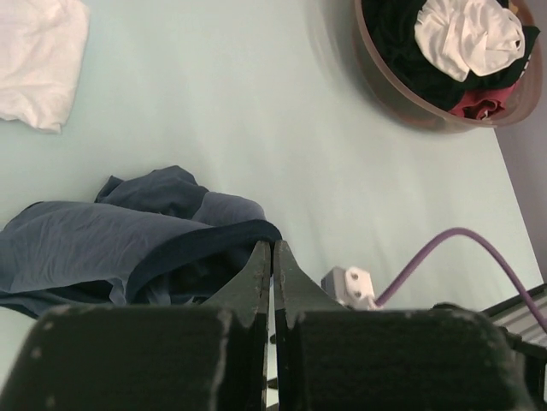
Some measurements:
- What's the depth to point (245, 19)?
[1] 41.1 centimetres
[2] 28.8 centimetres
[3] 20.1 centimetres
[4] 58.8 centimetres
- 4
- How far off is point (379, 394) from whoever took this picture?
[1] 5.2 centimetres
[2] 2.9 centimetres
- 2
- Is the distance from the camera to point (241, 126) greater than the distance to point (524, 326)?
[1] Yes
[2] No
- 2
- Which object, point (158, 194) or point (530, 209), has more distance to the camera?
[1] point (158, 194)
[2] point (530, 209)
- 2
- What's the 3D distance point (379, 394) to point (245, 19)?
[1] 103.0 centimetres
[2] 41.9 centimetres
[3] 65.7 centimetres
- 3
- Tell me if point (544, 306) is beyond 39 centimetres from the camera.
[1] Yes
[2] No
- 1
